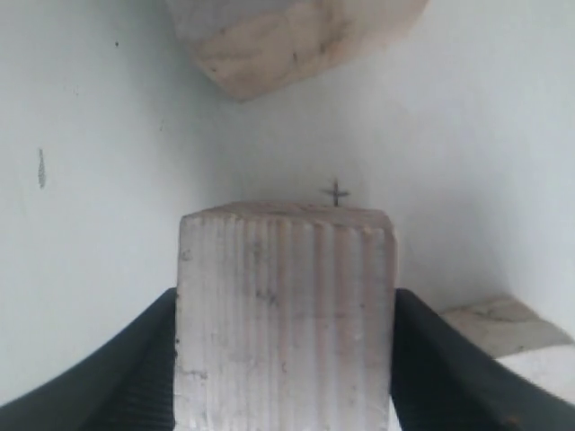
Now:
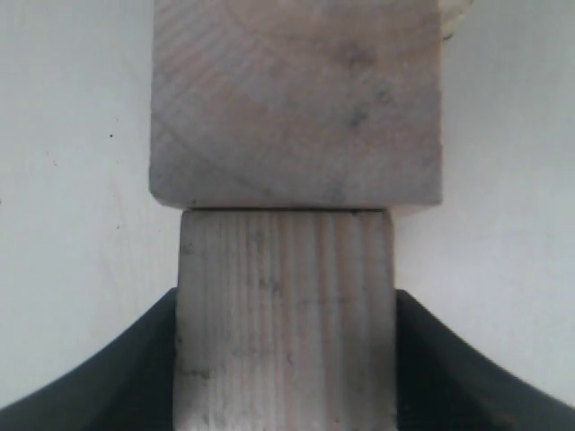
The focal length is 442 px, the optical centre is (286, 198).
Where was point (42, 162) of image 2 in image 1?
[70, 106]
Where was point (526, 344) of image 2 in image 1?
[571, 92]
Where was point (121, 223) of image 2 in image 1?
[166, 132]
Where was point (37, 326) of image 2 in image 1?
[130, 251]
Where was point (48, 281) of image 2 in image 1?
[123, 209]
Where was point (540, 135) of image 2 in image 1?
out of view
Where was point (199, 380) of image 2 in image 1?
moved
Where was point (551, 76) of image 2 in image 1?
out of view
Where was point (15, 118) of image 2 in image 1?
[27, 76]
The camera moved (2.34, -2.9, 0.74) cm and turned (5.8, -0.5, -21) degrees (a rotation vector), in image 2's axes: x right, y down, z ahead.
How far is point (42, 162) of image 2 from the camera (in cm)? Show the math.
In image 1: (70, 106)
Lens distortion: small
Corrected for the turn = (70, 106) rotated by (-5.8, 0.5, 21) degrees = (118, 83)
Shift in y = 83 - 162 = -79 px
Pixels from centre = 83 - 198 = -115 px
Depth = (focal length · move down - pixels from centre · move ahead) / shift = (442 · (-2.9) - (-115) · 0.74) / (-79) = (-1281.8 - (-85.1)) / (-79) = -1196.7 / (-79) = 15.1 cm
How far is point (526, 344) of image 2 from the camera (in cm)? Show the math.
In image 1: (571, 92)
Lens distortion: small
Corrected for the turn = (571, 92) rotated by (-5.8, 0.5, 21) degrees = (585, 246)
Shift in y = 246 - 344 = -98 px
Pixels from centre = 246 - 198 = 48 px
Depth = (focal length · move down - pixels from centre · move ahead) / shift = (442 · (-2.9) - 48 · 0.74) / (-98) = (-1281.8 - 35.52) / (-98) = -1317.32 / (-98) = 13.4 cm
